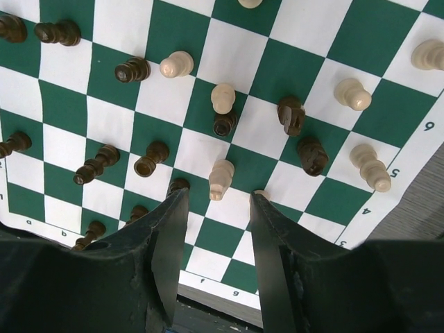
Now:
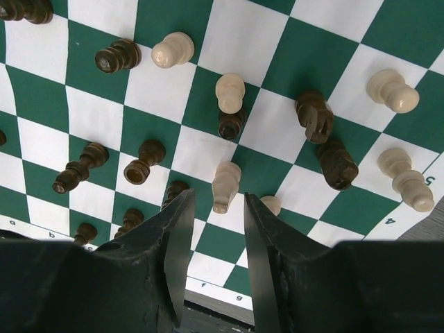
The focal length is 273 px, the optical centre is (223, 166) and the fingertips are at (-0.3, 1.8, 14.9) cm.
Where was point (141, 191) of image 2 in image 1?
[147, 189]
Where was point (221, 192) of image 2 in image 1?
[216, 181]
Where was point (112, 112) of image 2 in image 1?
[124, 117]
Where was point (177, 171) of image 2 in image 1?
[178, 169]
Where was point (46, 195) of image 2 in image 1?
[62, 194]
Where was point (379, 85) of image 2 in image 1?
[343, 90]
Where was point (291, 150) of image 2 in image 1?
[276, 147]
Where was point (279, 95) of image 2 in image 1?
[264, 101]
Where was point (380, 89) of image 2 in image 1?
[343, 93]
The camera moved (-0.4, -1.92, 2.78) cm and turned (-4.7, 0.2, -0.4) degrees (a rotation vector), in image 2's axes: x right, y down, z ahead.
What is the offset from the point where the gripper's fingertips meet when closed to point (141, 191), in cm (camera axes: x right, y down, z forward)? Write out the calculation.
Match in image 1: (147, 189)
Lens distortion: small
Without the rotation = (147, 189) rotated by (4.7, -0.2, 0.4) degrees = (146, 166)
Parallax in y = 166 - 191 = -25 px
Pixels from centre = 166 - 166 = 0 px
Depth = (focal length * move down - pixels from centre * move ahead) / parallax = (273 * (-1.92) - 0 * 2.78) / (-25) = (-524.16 - 0) / (-25) = -524.16 / (-25) = 21.0 cm
Right of the camera = (x - centre x) * depth / focal length = (141 - 223) * 21.0 / 273 = -6.3 cm
Down from the camera = (y - centre y) * depth / focal length = (191 - 166) * 21.0 / 273 = 1.9 cm
Offset = (right, down, depth) - fingertips = (-6.3, 1.9, 21.0) - (-0.3, 1.8, 14.9) = (-6.0, 0.1, 6.1) cm
Would the fingertips close on that exact spot? no
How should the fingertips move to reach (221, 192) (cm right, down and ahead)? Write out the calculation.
Match in image 1: (216, 181)
Lens distortion: small
Without the rotation = (216, 181) rotated by (4.7, -0.2, 0.4) degrees = (215, 159)
Parallax in y = 159 - 192 = -33 px
Pixels from centre = 159 - 166 = -7 px
Depth = (focal length * move down - pixels from centre * move ahead) / parallax = (273 * (-1.92) - (-7) * 2.78) / (-33) = (-524.16 - (-19.46)) / (-33) = -504.7 / (-33) = 15.3 cm
Right of the camera = (x - centre x) * depth / focal length = (221 - 223) * 15.3 / 273 = -0.1 cm
Down from the camera = (y - centre y) * depth / focal length = (192 - 166) * 15.3 / 273 = 1.5 cm
Offset = (right, down, depth) - fingertips = (-0.1, 1.5, 15.3) - (-0.3, 1.8, 14.9) = (0.2, -0.3, 0.4) cm
Would the fingertips close on that exact spot? yes
